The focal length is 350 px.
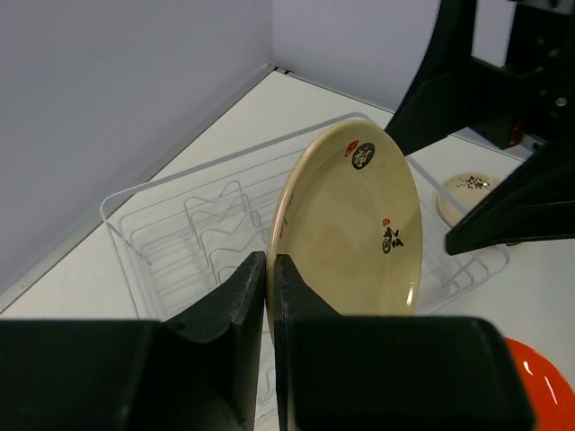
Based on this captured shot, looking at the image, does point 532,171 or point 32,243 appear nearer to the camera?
point 532,171

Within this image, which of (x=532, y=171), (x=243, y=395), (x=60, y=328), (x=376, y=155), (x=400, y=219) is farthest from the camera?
(x=400, y=219)

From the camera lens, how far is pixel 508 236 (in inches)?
7.12

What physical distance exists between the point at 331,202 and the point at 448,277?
393 mm

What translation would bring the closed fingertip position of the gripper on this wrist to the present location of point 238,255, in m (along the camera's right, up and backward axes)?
(-0.061, -0.034, -0.369)

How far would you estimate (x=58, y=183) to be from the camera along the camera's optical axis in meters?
0.491

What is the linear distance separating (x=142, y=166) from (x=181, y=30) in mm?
234

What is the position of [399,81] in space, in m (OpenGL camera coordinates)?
(0.241, 0.292, -0.729)

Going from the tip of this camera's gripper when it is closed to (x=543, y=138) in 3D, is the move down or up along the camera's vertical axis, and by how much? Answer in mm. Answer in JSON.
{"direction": "up", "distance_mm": 66}

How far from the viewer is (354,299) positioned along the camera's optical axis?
0.686ft

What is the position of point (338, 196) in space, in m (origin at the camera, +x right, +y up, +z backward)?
(0.030, 0.014, -0.194)

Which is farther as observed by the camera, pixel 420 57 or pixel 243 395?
pixel 420 57

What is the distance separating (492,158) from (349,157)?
595 mm

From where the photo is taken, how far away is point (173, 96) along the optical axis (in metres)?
0.614

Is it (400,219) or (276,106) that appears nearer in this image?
(400,219)

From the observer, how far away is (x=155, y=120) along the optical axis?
60.3 cm

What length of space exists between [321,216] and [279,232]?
0.161ft

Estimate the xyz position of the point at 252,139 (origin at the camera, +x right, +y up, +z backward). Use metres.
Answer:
(-0.059, 0.154, -0.665)

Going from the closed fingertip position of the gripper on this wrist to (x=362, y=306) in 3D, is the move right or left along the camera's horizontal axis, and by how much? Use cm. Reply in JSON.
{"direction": "right", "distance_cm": 5.3}

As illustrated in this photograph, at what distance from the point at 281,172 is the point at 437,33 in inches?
16.40

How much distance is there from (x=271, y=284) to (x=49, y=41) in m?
0.437

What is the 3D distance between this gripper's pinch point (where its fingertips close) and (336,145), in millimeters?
66

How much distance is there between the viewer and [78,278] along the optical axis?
48.6 centimetres

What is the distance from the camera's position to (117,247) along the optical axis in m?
0.518

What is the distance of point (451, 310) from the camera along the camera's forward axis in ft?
1.567

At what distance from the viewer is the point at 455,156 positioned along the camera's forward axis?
65.5 cm

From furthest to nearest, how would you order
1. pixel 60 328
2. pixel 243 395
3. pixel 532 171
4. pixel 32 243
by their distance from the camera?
pixel 32 243, pixel 532 171, pixel 243 395, pixel 60 328
